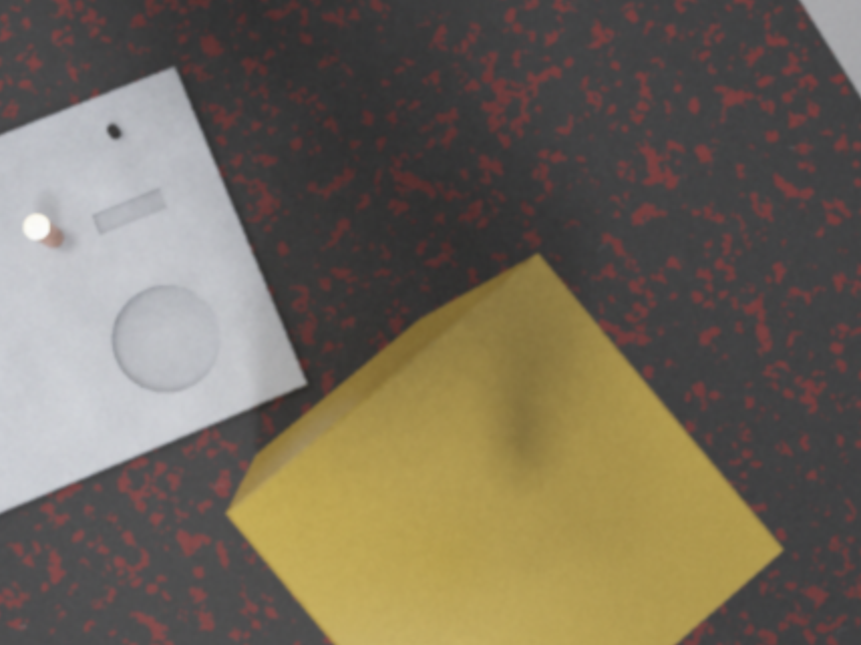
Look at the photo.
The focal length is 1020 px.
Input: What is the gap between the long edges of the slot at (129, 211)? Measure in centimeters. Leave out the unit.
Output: 0.9
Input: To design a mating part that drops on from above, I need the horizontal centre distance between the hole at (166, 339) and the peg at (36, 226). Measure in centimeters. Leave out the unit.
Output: 6.6
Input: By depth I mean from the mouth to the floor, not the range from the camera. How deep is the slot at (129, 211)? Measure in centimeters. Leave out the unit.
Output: 0.3
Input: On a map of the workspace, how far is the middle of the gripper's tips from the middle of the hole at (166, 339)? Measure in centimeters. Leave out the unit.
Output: 9.6
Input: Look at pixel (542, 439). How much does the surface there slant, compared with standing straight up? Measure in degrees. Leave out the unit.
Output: 90
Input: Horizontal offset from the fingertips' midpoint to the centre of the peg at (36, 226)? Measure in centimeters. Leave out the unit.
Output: 16.1
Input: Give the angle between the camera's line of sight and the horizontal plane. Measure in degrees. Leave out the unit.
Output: 81
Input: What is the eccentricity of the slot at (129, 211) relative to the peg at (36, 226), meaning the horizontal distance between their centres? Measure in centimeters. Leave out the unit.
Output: 3.5
